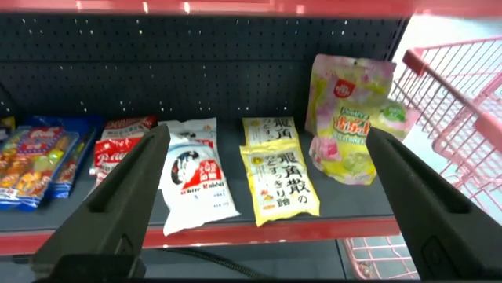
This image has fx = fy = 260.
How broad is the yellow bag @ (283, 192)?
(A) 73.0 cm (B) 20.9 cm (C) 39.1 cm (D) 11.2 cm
(D)
